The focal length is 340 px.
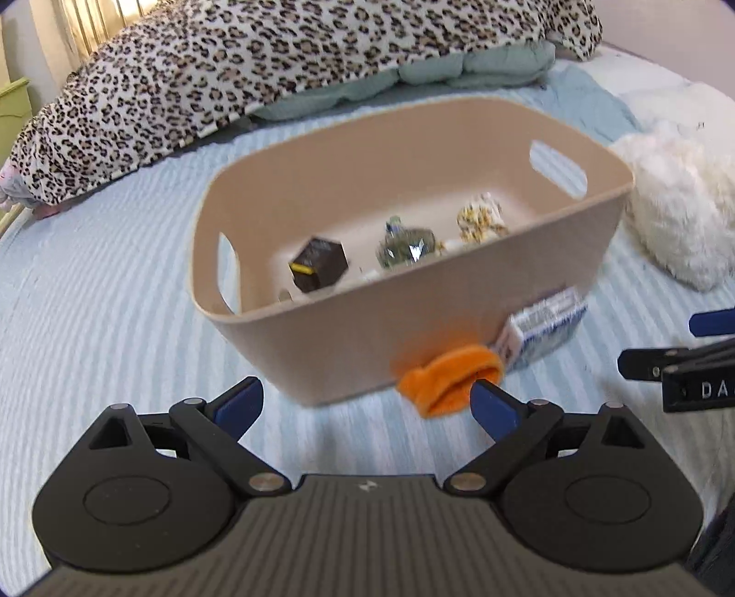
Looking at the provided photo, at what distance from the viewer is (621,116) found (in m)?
0.441

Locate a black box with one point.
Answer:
(319, 264)

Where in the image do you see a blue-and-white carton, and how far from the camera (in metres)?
(545, 324), 0.194 metres

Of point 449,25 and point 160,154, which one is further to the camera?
point 160,154

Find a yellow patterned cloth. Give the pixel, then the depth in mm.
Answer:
(480,221), 268 mm

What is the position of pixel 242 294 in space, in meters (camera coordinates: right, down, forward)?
(-0.092, -0.004, 0.241)

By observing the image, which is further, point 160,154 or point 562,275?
point 160,154

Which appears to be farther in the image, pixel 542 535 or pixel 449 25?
pixel 449 25

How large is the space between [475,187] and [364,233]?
0.135 m

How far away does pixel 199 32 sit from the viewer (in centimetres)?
41.5

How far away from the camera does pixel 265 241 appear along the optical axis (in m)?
0.319

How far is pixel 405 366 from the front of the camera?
0.684 feet

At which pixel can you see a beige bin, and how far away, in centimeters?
(460, 317), 18.3 centimeters

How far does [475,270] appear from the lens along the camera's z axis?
0.514 feet

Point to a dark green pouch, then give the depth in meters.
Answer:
(407, 244), 0.293 meters

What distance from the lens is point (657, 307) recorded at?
0.751ft

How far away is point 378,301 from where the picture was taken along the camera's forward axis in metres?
0.152

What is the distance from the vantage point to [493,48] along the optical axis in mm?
512

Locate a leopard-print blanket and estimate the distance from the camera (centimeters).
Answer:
[276, 60], 47.9 centimeters

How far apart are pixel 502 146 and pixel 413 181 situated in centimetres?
10.2

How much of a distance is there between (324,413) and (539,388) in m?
0.150

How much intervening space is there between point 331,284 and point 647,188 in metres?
0.299

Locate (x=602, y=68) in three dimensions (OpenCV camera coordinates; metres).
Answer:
(0.537, -0.532, 0.513)
